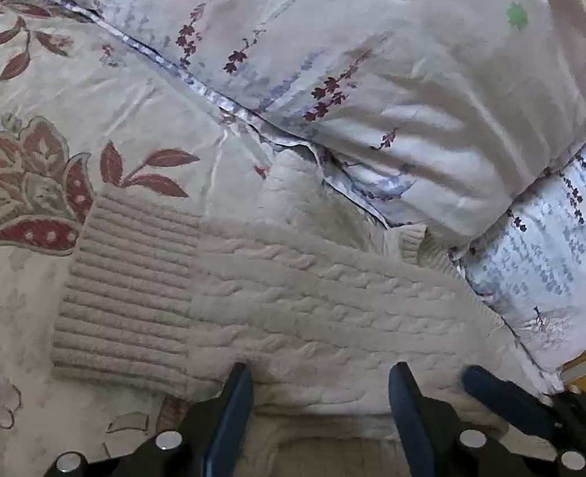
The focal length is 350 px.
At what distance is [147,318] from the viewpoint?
4.64 inches

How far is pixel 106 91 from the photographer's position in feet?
0.603

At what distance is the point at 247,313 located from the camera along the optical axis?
13.6cm

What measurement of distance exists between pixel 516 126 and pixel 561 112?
7.0 centimetres

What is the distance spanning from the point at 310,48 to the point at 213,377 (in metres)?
0.198

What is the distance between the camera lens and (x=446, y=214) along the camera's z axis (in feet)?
0.959

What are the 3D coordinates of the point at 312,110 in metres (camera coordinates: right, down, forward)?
(0.012, -0.091, 0.239)

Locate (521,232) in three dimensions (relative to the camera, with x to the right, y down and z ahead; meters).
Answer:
(0.269, -0.016, 0.358)

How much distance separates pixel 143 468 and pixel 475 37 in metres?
0.284

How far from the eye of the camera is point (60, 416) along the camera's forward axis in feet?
0.278

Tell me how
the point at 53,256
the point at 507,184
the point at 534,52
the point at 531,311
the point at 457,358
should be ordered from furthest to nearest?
1. the point at 531,311
2. the point at 507,184
3. the point at 534,52
4. the point at 457,358
5. the point at 53,256

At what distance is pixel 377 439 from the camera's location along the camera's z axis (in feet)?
0.504

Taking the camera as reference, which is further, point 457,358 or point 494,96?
point 494,96

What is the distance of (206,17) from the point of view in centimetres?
19.3

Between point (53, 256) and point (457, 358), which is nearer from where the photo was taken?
point (53, 256)

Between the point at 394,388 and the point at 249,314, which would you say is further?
the point at 249,314

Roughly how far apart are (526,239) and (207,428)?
16.26 inches

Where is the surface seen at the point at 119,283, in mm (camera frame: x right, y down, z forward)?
(-65, 15, 120)

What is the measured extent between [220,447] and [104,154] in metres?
0.149

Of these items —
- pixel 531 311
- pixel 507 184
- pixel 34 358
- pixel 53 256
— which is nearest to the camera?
pixel 34 358

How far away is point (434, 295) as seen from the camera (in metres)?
0.186

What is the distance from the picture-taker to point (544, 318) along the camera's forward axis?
1.353ft

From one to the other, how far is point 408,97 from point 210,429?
0.236 meters
